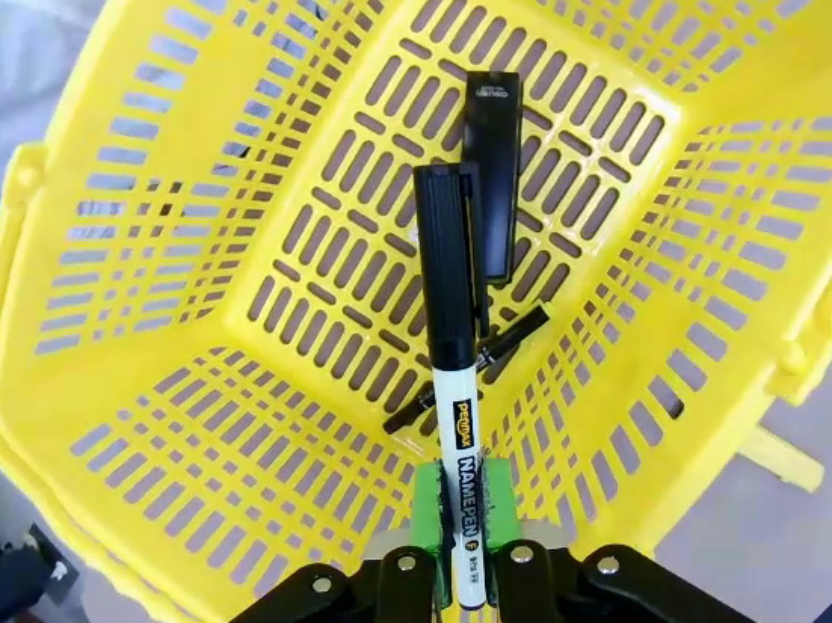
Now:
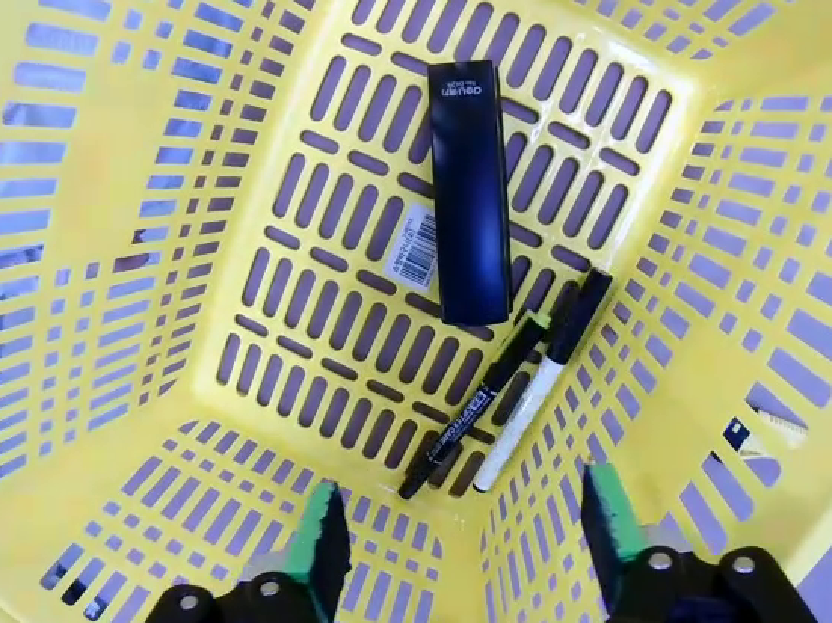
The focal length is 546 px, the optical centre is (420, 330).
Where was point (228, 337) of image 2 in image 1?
[265, 278]
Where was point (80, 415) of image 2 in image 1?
[132, 314]
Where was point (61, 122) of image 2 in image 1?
[185, 59]
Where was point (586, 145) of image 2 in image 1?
[588, 153]
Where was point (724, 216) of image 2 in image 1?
[689, 211]
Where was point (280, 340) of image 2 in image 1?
[309, 286]
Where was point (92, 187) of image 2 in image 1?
[194, 118]
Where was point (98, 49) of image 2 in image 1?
[225, 11]
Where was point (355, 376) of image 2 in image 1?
[370, 325]
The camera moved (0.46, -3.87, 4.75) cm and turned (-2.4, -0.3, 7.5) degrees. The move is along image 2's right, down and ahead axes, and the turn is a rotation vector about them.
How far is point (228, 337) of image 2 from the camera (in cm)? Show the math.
Match in image 1: (265, 278)
Lens distortion: too large to triangulate
Depth: about 29.6 cm
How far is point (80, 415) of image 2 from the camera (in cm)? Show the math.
Match in image 1: (132, 314)
Lens distortion: too large to triangulate
Depth: about 21.3 cm
